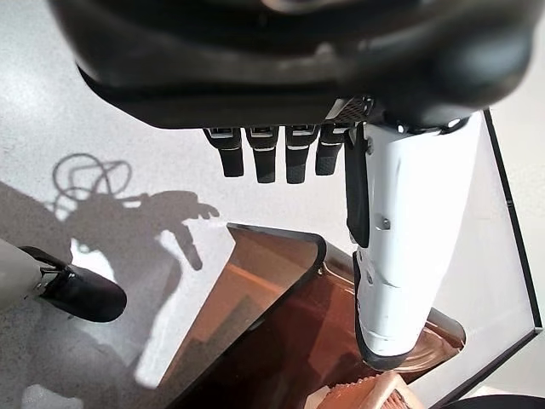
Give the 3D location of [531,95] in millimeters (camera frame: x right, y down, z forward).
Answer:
(1328, -552, 1452)

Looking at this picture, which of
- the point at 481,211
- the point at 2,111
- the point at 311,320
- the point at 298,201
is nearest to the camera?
the point at 311,320

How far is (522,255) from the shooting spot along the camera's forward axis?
149.9 cm

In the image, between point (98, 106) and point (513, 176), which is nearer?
point (98, 106)

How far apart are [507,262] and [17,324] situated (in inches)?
73.42

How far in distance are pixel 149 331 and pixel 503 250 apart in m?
1.663

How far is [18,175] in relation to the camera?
0.419 metres

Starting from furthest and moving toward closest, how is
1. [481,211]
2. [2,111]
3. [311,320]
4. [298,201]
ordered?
1. [481,211]
2. [298,201]
3. [2,111]
4. [311,320]

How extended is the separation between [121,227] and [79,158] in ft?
0.435

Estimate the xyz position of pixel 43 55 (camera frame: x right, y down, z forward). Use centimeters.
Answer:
(-40.1, -24.4, 46.3)

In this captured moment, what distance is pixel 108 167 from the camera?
0.487 m

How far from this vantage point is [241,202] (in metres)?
0.623

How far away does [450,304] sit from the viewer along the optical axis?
1.053 meters

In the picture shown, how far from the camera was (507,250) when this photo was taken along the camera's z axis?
144.4cm

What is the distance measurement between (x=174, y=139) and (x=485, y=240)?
1449 mm

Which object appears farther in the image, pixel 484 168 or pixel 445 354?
pixel 484 168

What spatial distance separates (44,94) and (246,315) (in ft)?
1.781

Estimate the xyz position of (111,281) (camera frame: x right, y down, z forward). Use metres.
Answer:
(-0.280, 0.135, 0.457)

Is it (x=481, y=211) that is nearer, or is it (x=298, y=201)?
(x=298, y=201)

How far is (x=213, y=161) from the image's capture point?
600 mm

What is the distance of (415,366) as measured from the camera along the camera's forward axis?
340mm

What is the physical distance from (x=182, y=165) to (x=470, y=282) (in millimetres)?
1244

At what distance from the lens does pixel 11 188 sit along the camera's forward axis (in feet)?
1.351
